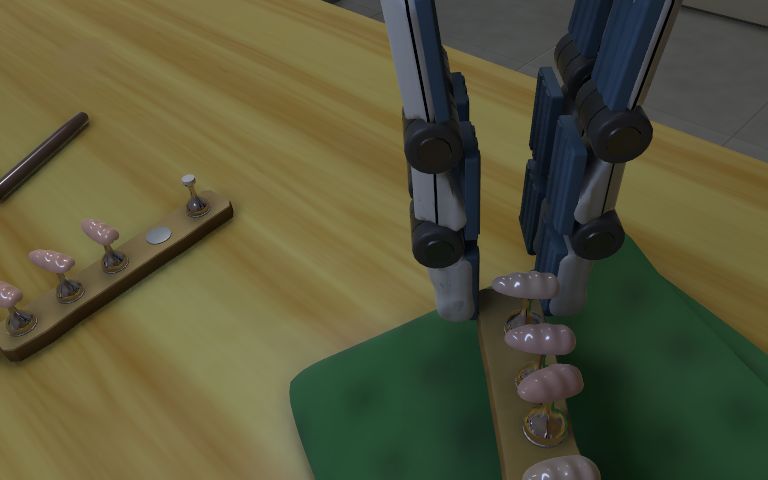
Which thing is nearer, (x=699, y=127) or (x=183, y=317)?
(x=183, y=317)

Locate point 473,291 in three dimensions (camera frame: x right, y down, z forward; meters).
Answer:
(0.027, 0.016, 0.202)

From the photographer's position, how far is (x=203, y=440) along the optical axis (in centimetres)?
24.1

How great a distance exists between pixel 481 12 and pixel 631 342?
7.015 ft

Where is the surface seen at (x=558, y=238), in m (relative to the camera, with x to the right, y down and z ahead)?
(0.051, 0.000, 0.196)

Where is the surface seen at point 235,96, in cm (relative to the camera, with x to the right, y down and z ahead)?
(-9.4, -9.1, 42.5)

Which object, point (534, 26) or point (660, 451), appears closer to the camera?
point (660, 451)

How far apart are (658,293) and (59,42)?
0.460 meters

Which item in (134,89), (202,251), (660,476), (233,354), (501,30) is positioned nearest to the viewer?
(660,476)

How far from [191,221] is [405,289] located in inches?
4.38

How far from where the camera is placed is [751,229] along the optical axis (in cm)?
30.1

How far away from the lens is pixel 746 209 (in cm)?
31.1

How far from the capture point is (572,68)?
0.186m

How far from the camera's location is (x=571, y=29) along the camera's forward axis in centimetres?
19.1

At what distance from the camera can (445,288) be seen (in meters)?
0.202

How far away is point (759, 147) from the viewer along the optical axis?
5.133 ft

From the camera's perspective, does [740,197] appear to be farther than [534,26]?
No

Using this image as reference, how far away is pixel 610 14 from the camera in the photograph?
163 mm

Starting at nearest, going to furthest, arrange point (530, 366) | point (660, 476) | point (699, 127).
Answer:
point (530, 366)
point (660, 476)
point (699, 127)

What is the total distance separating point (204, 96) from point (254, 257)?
6.39 inches

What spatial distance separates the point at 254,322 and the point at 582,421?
0.136m

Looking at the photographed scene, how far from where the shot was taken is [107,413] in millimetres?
253

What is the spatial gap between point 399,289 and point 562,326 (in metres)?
0.122
